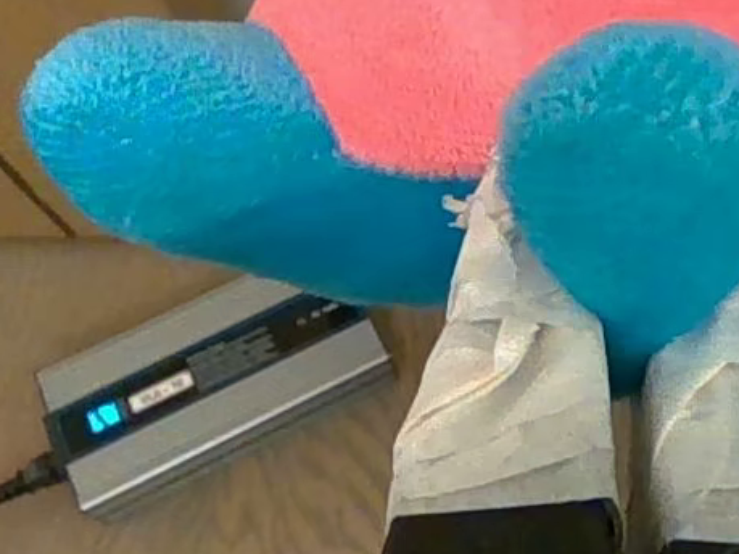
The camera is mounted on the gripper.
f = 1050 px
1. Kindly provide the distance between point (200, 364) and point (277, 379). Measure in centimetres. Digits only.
5.2
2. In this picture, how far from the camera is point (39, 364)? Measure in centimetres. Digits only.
77.5
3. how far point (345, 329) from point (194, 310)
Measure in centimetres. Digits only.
10.4
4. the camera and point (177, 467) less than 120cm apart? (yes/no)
yes
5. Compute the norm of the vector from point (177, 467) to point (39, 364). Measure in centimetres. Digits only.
15.2
